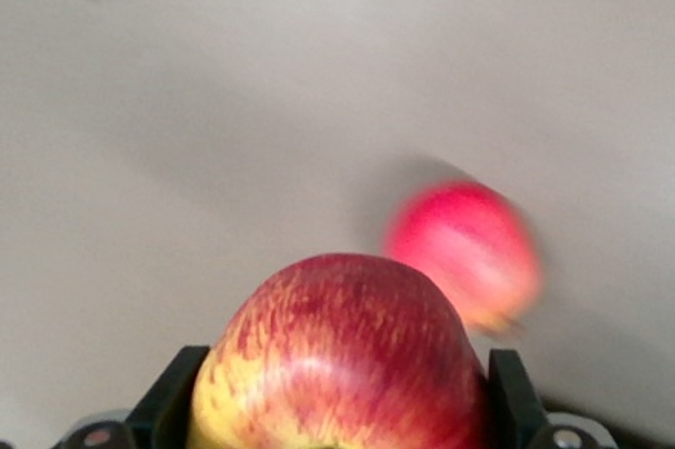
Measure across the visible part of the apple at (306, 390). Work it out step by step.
Physical size: about 6.3 cm
Opposite edges: (194, 390), (486, 390)
Apparent size = 486 - 194 = 292 px
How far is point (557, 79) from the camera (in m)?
0.34
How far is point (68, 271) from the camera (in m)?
0.40
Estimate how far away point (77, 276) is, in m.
0.40
